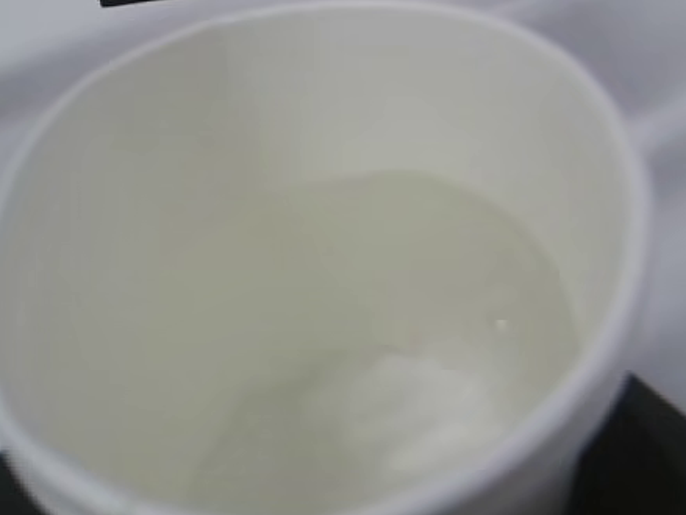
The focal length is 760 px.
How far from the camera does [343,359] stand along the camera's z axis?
153 mm

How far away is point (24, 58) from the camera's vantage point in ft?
1.41

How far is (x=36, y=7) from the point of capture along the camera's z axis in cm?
48.7

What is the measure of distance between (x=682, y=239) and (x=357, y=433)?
0.13 metres

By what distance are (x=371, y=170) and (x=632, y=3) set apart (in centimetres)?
24.9

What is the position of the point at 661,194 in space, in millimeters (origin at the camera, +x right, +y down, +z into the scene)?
(99, -20, 237)

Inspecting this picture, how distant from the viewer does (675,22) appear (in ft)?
1.00

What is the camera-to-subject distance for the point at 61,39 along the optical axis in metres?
0.44

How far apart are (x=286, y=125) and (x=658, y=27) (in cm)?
24.1

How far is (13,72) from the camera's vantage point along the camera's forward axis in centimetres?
41.9

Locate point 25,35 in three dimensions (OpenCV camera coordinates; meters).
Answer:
(-0.188, -0.132, 0.456)

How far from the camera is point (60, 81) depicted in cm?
39.7

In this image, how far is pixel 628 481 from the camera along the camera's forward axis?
8.8 cm

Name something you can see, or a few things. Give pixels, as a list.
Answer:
- cup (297, 308)
